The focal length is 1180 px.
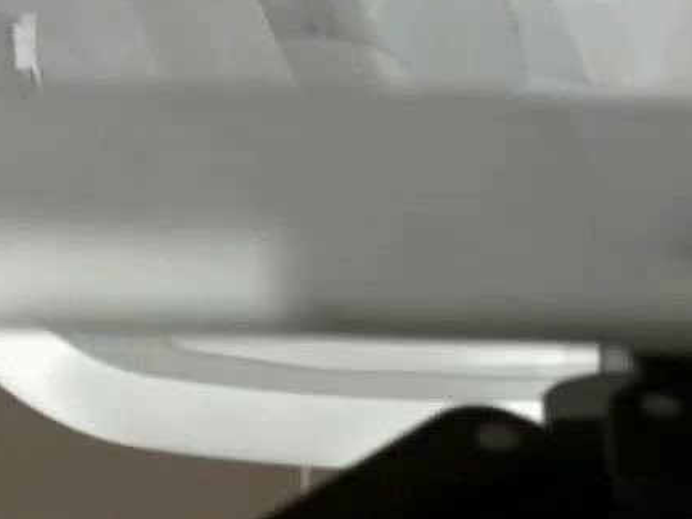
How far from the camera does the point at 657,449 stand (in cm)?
11.6

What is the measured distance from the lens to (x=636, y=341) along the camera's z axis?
0.421 feet

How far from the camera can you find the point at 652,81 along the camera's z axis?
0.522 metres

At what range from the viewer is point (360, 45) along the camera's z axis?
579mm

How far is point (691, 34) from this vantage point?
48.4cm

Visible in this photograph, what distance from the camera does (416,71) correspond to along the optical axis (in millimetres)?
582

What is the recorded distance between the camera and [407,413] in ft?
0.981

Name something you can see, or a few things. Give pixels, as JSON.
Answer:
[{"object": "pale lid", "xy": [456, 216]}]
